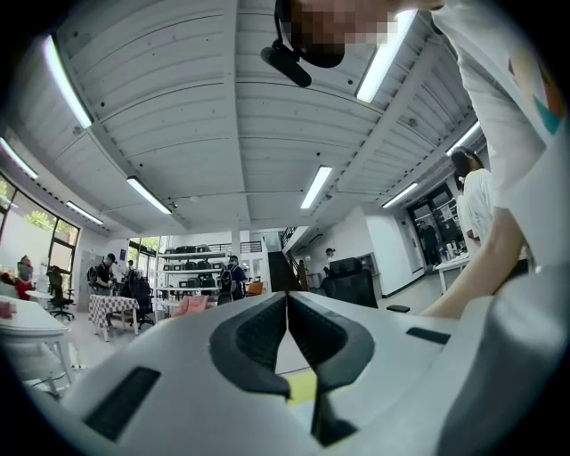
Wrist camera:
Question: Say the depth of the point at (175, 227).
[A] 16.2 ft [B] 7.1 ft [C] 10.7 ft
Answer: C

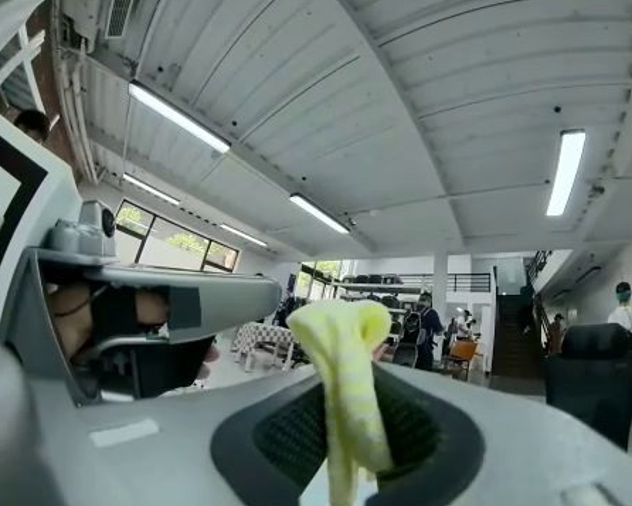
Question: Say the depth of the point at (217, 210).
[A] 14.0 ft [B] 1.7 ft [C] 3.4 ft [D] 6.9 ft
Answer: A

